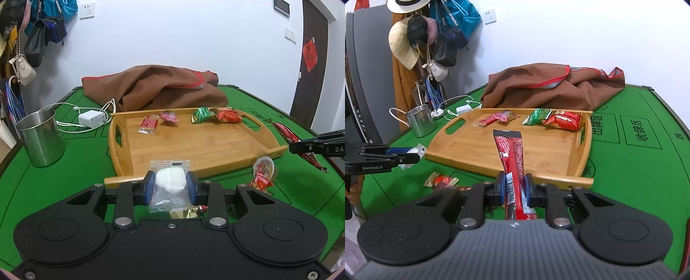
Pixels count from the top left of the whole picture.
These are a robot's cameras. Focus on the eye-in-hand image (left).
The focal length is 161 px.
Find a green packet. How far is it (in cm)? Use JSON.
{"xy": [202, 115], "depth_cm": 42.0}
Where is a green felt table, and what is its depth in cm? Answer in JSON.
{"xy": [53, 183], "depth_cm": 21.4}
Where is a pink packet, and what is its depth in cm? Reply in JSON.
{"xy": [169, 116], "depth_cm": 39.2}
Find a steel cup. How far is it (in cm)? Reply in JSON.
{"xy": [40, 137], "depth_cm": 22.2}
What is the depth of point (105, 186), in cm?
20.3
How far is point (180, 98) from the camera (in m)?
0.47
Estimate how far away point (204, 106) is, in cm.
49.4
